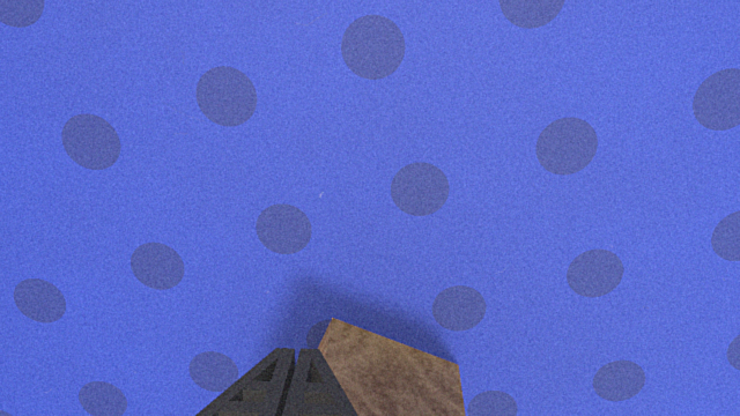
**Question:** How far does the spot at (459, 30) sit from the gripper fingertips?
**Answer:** 5.3 in from the fingertips.

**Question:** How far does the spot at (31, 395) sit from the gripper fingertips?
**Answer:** 8.6 in from the fingertips.

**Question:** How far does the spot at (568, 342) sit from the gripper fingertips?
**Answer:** 6.8 in from the fingertips.

